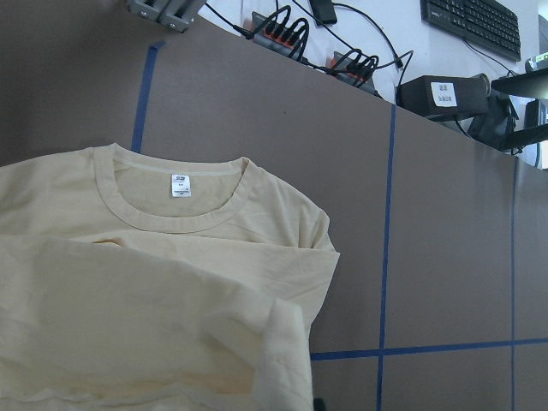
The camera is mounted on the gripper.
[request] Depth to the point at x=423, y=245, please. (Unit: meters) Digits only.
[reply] 0.684
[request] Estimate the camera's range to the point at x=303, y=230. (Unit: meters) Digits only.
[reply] 0.538
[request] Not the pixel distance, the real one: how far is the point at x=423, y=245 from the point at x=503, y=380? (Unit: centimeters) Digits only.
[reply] 36.4
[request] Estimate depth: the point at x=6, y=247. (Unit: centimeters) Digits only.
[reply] 32.9
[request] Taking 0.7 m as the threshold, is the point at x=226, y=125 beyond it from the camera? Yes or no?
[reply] No.
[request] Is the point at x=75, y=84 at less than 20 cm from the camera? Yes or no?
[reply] No.
